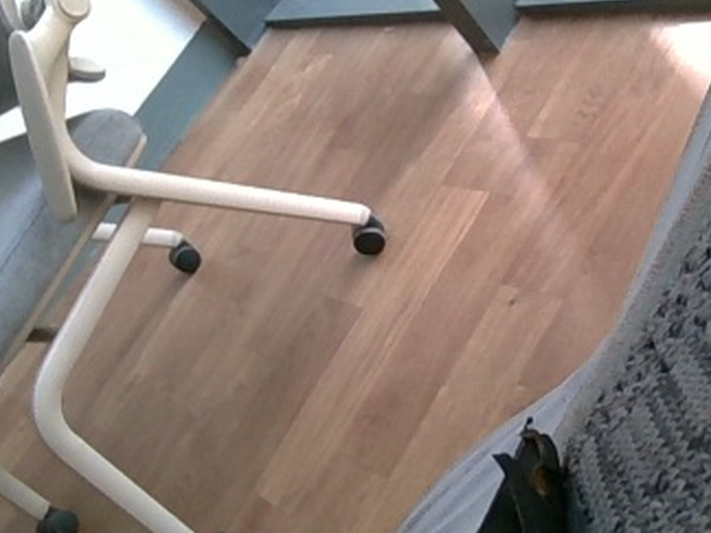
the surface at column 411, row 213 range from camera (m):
1.31
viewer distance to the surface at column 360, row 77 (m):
1.70
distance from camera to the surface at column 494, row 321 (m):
1.06
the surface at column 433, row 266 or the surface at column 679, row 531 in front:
surface at column 679, row 531
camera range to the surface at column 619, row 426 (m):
0.08
